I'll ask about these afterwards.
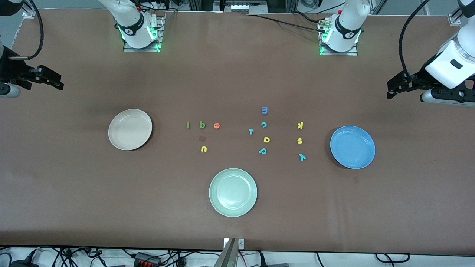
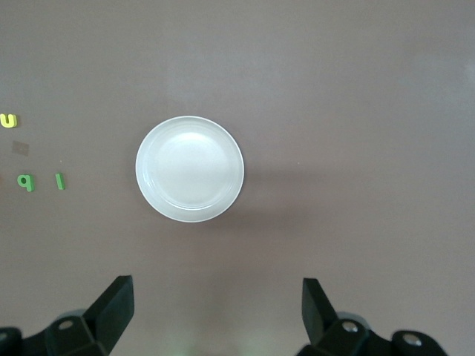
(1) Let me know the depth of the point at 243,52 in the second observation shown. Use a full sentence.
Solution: The picture puts the point at 243,52 in the second observation shown at a depth of 0.51 meters.
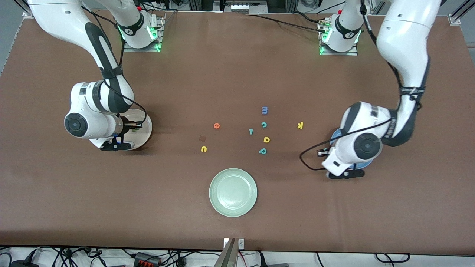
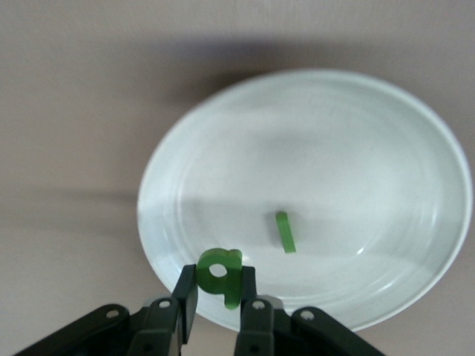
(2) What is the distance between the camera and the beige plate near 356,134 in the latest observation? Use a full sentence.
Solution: Looking through the camera, the beige plate near 356,134 in the latest observation is about 0.16 meters away.
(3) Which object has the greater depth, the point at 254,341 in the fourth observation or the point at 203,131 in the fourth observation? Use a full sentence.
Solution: Comparing the point at 254,341 in the fourth observation with the point at 203,131 in the fourth observation, the object at greater depth is the point at 203,131 in the fourth observation.
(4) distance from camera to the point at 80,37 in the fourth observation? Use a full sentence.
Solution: The point at 80,37 in the fourth observation appears at a camera distance of 0.16 meters.
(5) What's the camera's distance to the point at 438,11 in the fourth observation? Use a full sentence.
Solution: Relative to the camera, the point at 438,11 in the fourth observation sits at a depth of 0.14 meters.
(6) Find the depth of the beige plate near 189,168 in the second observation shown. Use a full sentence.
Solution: Seen from the camera, the beige plate near 189,168 in the second observation shown lies at a depth of 0.55 meters.
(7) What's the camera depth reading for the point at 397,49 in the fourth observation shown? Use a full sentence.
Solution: The picture puts the point at 397,49 in the fourth observation shown at a depth of 0.15 meters.
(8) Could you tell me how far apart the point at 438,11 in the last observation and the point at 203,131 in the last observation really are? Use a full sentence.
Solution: The vector from the point at 438,11 in the last observation to the point at 203,131 in the last observation has a length of 0.13 meters.
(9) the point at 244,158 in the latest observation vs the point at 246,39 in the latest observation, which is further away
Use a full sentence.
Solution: When the point at 244,158 in the latest observation and the point at 246,39 in the latest observation are compared by camera distance, the farther is the point at 244,158 in the latest observation.
